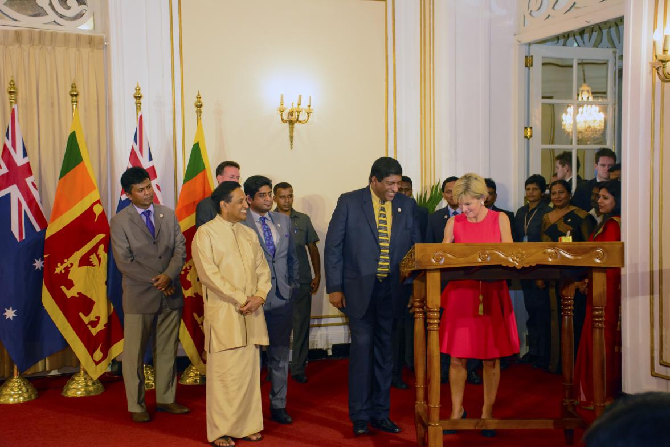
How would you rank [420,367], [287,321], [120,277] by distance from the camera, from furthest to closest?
[120,277], [287,321], [420,367]

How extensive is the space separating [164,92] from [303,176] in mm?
1479

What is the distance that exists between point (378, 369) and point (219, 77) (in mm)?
3278

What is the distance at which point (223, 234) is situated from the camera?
12.9ft

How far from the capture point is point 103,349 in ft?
17.1

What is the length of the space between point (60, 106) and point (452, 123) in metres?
3.57

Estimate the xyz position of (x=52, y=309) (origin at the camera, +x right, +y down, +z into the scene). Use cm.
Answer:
(-214, 65, 507)

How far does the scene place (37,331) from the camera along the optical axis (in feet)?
17.1

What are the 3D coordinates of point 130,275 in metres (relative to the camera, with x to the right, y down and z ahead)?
(-1.35, 0.34, 4.43)

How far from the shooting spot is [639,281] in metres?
4.60

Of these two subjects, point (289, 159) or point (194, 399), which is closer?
point (194, 399)

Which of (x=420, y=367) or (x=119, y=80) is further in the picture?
(x=119, y=80)

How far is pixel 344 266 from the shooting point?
4078 millimetres

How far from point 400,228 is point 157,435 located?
195 centimetres

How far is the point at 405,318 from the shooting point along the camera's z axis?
5730 mm

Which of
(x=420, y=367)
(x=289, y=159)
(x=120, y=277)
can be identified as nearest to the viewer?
(x=420, y=367)

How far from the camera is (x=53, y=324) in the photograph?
17.3 feet

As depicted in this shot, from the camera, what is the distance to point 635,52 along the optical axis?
4672mm

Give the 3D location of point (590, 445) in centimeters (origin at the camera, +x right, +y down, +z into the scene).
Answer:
(28, 25, 75)

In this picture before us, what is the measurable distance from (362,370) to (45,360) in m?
3.02

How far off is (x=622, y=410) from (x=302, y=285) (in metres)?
5.08

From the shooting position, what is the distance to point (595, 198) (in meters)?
5.15

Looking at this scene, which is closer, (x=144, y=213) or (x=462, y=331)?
(x=462, y=331)
